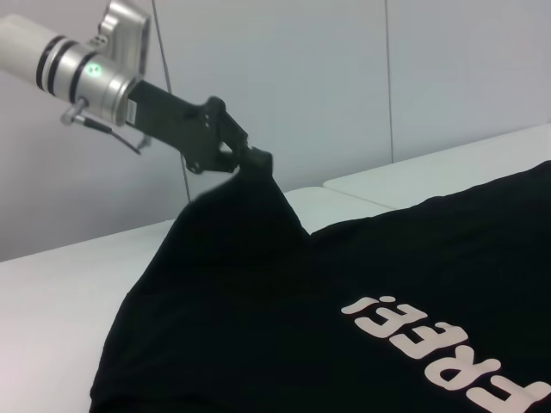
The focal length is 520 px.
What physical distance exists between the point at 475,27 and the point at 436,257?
635mm

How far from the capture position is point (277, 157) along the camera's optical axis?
905 mm

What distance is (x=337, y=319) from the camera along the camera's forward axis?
1.410 ft

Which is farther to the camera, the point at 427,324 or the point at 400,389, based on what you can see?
the point at 427,324

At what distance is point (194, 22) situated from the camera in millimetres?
799

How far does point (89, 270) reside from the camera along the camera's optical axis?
63.1cm

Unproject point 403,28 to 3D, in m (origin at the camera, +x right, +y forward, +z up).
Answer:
(0.217, 0.930, 0.317)

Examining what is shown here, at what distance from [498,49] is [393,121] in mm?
256

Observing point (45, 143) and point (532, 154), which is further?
point (532, 154)

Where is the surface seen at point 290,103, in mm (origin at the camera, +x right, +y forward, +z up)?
(16, 889, 178)

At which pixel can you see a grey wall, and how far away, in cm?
[344, 87], 91.8 cm

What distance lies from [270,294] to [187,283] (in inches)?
3.66

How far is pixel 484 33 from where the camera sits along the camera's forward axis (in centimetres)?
99.3

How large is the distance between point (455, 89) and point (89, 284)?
0.76 metres

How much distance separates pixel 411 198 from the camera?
73.9 centimetres

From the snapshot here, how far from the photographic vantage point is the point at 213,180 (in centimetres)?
86.8

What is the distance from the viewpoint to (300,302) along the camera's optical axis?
18.26 inches

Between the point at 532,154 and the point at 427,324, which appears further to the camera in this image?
the point at 532,154
